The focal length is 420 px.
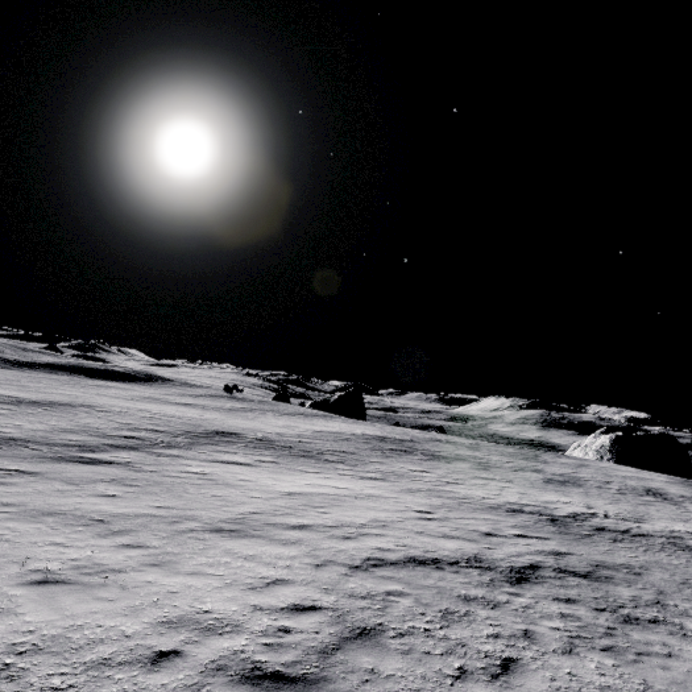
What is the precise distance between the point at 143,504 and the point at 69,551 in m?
3.83

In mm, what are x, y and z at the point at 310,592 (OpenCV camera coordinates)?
(-620, 4463, 7990)

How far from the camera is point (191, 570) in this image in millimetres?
8344

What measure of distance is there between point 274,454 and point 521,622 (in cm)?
1894

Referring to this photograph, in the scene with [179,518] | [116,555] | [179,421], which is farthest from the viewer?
[179,421]

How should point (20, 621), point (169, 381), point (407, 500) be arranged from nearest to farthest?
point (20, 621) → point (407, 500) → point (169, 381)

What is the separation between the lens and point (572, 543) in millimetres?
14189

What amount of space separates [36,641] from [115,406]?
1389 inches

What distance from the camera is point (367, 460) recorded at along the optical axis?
27.9m

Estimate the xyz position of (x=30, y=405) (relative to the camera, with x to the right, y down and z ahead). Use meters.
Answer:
(-21.82, 4.11, 30.61)

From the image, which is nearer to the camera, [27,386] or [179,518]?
[179,518]

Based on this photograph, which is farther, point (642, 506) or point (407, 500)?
point (642, 506)

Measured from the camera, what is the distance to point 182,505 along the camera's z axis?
12.7 m

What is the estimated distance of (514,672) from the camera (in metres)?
6.25

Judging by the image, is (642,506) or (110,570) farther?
(642,506)

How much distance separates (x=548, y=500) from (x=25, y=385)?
157ft

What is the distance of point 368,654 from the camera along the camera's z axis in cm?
625

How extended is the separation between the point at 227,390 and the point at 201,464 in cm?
6341

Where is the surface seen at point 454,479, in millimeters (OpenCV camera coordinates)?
(6459, 7887, 25285)

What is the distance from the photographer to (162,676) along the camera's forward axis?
5.26 meters

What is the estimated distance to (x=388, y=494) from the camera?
59.4ft

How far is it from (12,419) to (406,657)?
26.0 meters

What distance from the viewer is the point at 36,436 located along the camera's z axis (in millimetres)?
20576
